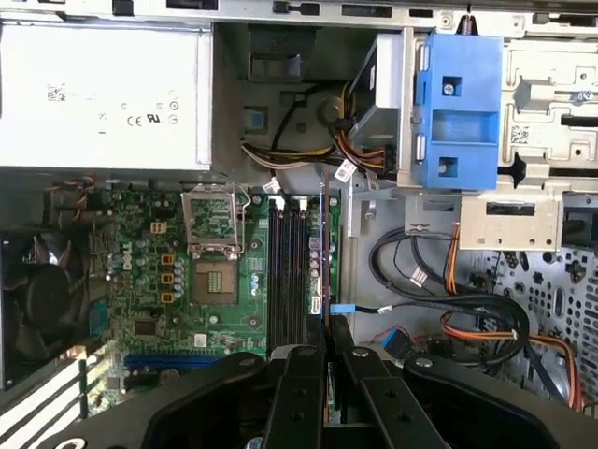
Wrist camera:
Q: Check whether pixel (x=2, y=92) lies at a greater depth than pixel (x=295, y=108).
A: Nope
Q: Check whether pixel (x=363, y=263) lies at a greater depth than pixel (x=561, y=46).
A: Yep
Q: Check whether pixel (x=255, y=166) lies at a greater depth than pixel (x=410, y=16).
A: Yep
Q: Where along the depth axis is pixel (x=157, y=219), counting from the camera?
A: 13.7 inches
